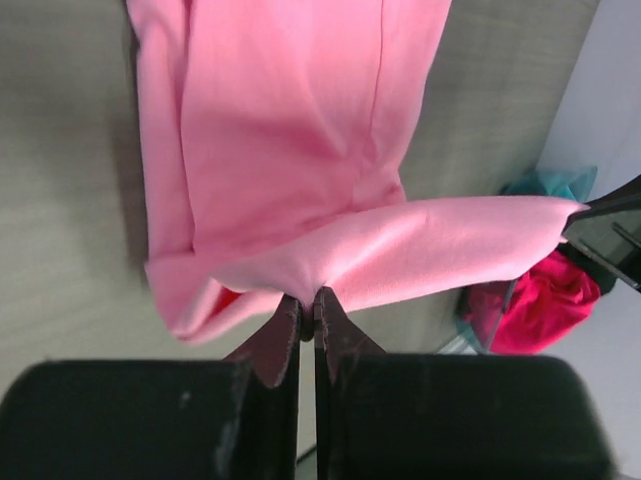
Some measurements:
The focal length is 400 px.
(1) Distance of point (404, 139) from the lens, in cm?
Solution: about 34.4 centimetres
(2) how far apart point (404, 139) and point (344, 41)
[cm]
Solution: about 10.8 centimetres
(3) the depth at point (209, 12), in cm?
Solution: about 19.5 centimetres
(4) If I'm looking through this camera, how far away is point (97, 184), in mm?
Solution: about 196 millimetres
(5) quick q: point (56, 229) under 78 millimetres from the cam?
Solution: no
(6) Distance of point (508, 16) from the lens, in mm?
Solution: about 411 millimetres
